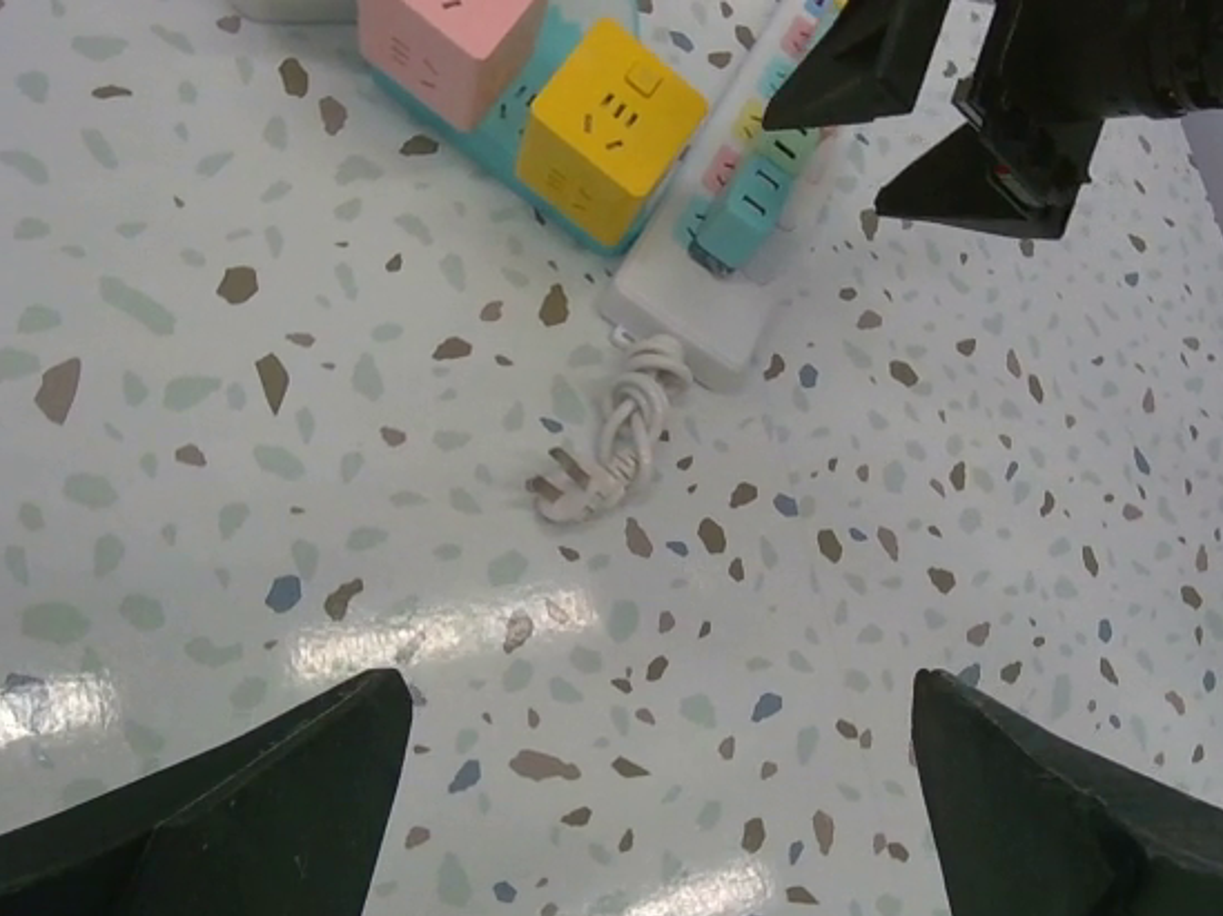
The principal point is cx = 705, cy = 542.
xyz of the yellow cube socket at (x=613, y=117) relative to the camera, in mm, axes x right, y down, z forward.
-39, -180, 365
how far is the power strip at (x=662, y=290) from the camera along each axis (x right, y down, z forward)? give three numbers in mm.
-21, -123, 426
